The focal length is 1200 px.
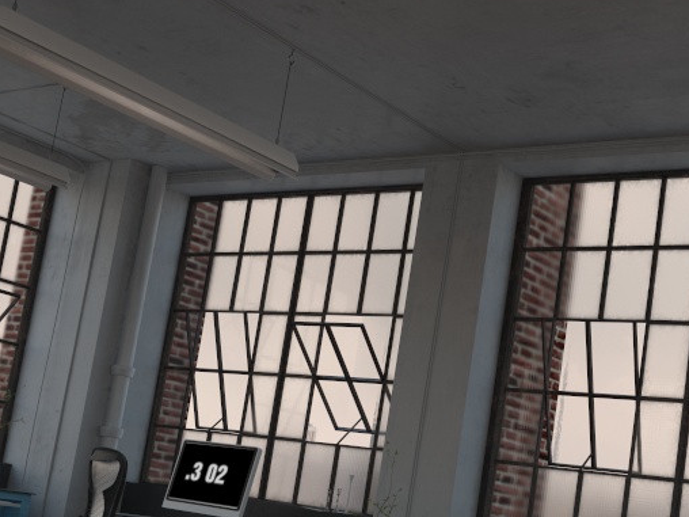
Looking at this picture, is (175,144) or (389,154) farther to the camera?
(175,144)

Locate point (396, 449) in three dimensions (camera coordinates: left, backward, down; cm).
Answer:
(-32, -740, 119)

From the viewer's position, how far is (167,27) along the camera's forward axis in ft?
21.3

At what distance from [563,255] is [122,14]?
2.95 meters

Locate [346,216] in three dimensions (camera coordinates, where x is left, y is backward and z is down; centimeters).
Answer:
(-2, -860, -30)

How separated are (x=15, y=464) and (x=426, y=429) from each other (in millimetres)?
3513

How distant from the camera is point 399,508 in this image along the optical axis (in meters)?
7.27

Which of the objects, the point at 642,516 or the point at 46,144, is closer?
the point at 642,516

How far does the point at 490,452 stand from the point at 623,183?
1.83 metres

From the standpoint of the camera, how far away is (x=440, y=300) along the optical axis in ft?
24.6

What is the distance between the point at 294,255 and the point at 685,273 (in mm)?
3040

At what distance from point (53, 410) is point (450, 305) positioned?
3.32 m

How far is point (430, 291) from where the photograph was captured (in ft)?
24.8

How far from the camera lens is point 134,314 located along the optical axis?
9015 millimetres

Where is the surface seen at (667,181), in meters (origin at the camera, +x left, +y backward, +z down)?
(-1.92, -7.09, -0.46)

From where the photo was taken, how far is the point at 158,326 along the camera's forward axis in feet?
30.7

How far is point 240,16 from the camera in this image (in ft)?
20.2

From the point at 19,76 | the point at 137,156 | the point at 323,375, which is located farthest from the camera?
the point at 137,156

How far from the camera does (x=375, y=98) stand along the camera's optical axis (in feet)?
23.0

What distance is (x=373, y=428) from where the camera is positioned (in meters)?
8.33

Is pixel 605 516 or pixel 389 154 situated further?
pixel 389 154

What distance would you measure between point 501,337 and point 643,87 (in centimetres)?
199

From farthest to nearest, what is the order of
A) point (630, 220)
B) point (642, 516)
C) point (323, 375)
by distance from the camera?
point (323, 375), point (630, 220), point (642, 516)
